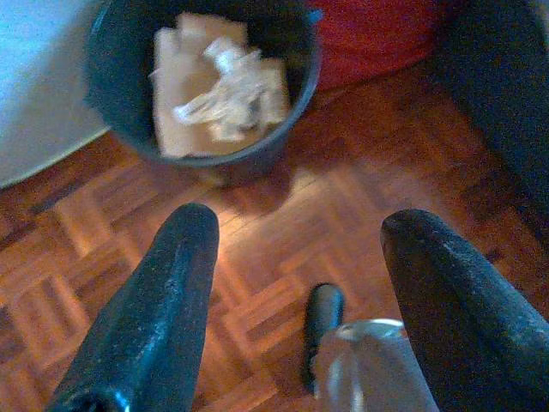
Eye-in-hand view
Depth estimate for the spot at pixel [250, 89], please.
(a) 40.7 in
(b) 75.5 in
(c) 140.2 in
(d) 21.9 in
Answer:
(d)
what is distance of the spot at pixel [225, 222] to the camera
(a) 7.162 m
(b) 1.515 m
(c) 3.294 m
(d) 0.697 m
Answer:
(d)
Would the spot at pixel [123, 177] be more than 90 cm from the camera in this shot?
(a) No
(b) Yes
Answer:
(a)
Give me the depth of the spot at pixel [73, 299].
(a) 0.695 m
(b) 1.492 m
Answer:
(a)
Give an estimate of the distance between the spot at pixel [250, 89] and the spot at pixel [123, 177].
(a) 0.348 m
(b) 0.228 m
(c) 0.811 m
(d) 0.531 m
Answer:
(a)
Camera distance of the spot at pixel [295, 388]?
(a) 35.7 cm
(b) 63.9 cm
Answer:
(b)
